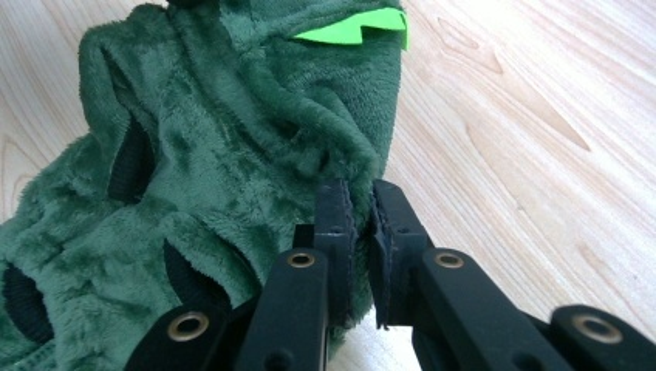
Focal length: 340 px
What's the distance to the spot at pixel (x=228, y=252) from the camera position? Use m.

Approximately 0.102 metres

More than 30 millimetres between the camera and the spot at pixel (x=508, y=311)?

Yes

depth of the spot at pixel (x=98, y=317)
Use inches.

Approximately 4.2 inches

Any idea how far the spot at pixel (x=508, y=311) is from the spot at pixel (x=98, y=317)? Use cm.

Approximately 11.7 centimetres

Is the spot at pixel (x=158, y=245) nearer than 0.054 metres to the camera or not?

No

